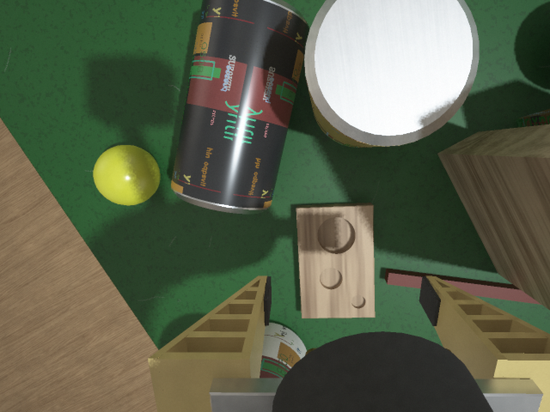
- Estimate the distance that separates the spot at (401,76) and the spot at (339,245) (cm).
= 15
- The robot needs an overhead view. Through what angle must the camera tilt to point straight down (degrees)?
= 12
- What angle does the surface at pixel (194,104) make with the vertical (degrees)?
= 53
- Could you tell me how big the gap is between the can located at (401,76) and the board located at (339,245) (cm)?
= 4
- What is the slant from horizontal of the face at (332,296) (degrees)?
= 0
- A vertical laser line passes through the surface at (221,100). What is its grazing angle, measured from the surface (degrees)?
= 86
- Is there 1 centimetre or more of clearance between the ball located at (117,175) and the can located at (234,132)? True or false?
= true
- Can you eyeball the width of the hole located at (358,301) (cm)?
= 1
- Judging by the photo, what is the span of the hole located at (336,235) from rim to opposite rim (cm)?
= 3
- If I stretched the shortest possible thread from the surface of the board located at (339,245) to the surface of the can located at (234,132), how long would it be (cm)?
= 2
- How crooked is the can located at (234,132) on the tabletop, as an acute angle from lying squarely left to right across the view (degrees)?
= 77
